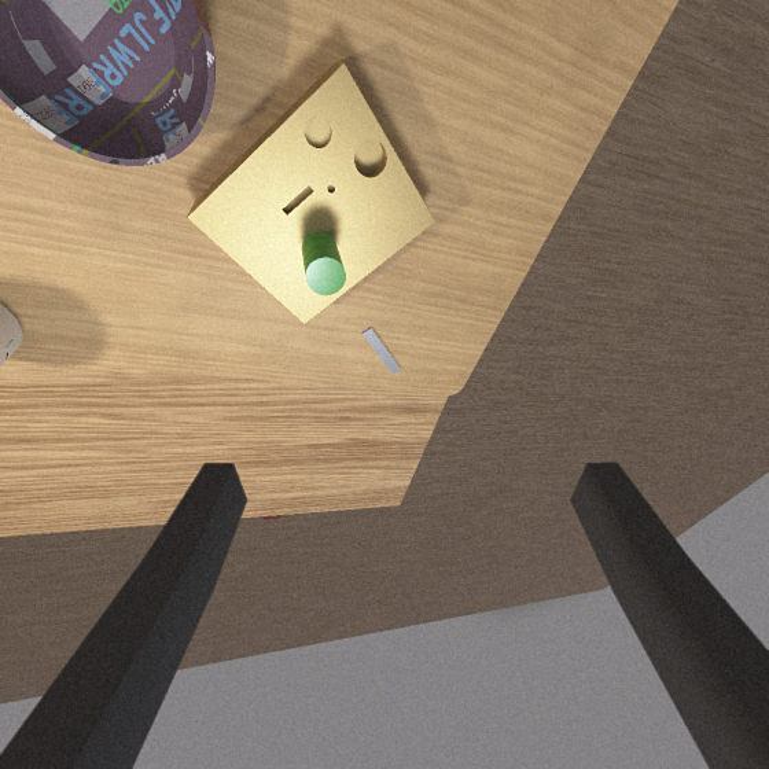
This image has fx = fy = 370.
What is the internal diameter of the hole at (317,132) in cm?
1.8
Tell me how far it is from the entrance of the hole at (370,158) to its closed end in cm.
1.4
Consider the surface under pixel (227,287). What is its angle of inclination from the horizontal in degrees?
0
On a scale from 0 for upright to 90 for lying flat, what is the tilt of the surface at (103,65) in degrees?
90
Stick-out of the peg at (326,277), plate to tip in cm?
4.8
